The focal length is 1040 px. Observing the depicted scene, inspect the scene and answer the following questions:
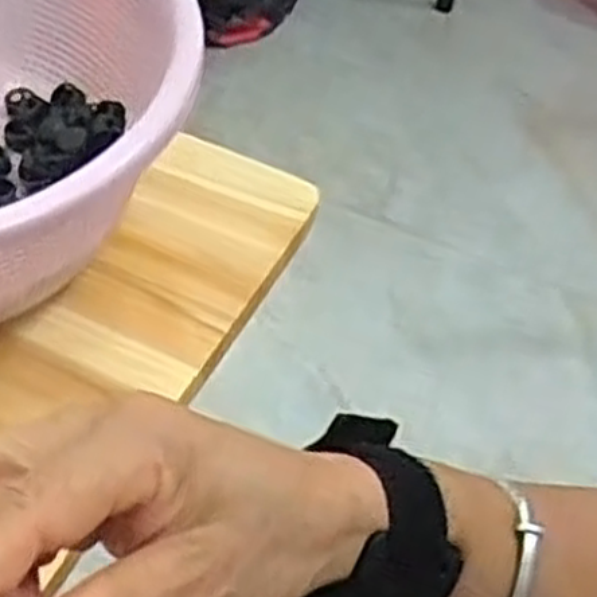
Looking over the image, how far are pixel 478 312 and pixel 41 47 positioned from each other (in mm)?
1124

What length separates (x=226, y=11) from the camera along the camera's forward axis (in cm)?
195.0

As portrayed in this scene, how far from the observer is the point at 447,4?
2272mm

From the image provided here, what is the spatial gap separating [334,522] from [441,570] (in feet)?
0.16

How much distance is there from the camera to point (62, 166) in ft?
1.59

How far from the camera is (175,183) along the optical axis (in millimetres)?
538

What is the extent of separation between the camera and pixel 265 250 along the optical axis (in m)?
0.51

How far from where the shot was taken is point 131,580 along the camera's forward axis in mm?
248

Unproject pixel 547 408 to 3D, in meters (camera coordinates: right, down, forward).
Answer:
(0.342, 0.154, 1.511)

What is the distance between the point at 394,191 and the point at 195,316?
1.32 m

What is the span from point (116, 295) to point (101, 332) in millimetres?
25

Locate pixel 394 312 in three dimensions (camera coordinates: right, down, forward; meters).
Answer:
(0.137, 0.021, 1.561)

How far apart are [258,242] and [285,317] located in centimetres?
101.9

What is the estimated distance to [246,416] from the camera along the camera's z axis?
1456 mm

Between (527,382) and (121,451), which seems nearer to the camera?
(121,451)

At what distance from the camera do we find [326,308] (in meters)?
1.55

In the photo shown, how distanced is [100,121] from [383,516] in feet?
0.93

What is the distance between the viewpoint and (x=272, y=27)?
2.02 metres

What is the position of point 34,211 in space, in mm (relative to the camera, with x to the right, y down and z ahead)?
(-95, -31, 365)
